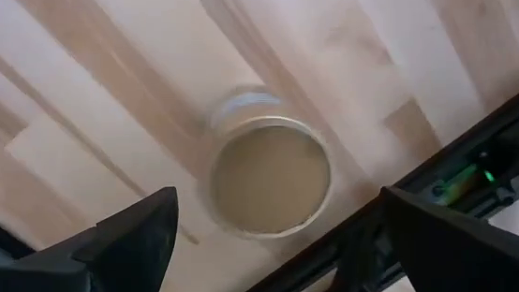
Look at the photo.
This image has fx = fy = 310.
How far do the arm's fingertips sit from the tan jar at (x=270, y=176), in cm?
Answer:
That's about 2.1cm.
